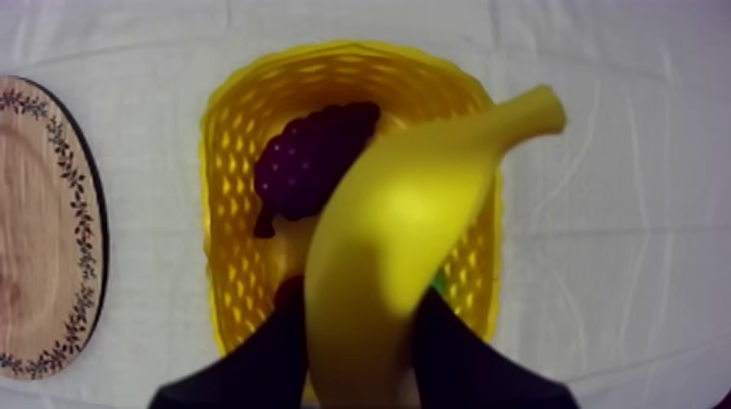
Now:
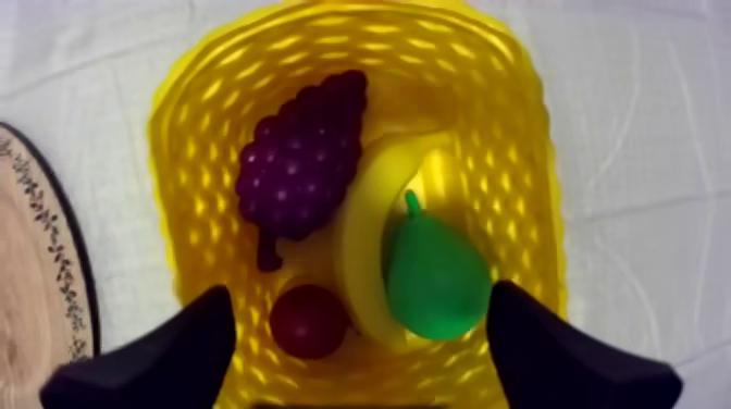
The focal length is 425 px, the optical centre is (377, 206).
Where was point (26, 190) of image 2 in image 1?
[56, 150]
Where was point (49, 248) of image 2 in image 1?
[72, 203]
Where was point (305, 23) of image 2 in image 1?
[332, 58]
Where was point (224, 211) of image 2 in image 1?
[241, 192]
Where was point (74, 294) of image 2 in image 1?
[90, 246]
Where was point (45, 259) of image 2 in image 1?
[65, 212]
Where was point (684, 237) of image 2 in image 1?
[616, 264]
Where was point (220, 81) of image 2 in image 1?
[256, 90]
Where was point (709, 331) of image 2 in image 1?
[633, 348]
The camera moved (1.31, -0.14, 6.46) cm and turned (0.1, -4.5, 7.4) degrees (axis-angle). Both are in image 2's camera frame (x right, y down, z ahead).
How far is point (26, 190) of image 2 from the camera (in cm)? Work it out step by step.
In image 1: (56, 150)
Lens distortion: too large to triangulate
Depth ≈ 24.6 cm
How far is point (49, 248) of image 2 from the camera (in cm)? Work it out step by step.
In image 1: (72, 203)
Lens distortion: too large to triangulate
Depth ≈ 25.0 cm
